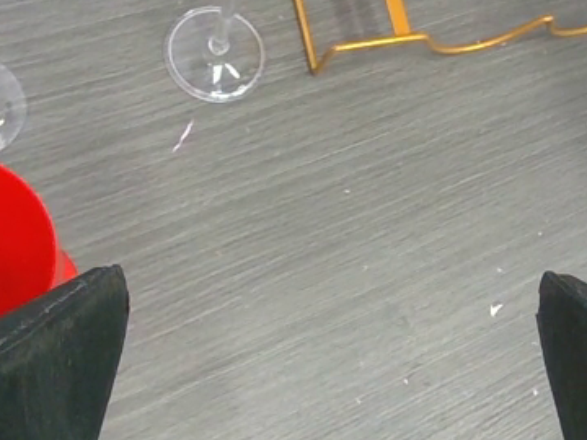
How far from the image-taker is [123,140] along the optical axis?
0.45 m

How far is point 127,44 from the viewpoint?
0.47 m

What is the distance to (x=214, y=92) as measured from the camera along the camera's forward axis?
47.2 centimetres

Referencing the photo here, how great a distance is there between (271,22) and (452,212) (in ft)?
0.61

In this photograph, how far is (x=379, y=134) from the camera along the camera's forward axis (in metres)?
0.49

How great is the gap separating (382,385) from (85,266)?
20.0cm

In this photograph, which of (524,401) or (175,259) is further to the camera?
(524,401)

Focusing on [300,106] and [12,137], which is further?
[300,106]

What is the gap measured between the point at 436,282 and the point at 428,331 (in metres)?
0.03

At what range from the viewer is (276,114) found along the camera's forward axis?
18.88 inches

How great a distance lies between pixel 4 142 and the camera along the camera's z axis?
436 mm

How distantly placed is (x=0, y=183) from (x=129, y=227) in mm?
161

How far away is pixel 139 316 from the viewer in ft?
1.42

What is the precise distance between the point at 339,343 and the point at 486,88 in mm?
222

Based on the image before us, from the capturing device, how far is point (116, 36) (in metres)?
0.47

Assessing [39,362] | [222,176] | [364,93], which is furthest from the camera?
[364,93]

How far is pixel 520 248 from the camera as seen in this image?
1.635 feet

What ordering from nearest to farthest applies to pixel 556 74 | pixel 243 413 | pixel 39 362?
pixel 39 362 < pixel 243 413 < pixel 556 74

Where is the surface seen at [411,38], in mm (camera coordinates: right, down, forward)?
(79, -121, 461)

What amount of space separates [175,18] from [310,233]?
0.17 meters

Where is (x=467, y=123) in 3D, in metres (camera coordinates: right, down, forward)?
(0.129, -0.072, 0.511)

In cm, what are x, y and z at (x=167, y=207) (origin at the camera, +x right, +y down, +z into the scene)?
(-7.9, -0.8, 45.0)

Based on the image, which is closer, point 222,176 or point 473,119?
point 222,176
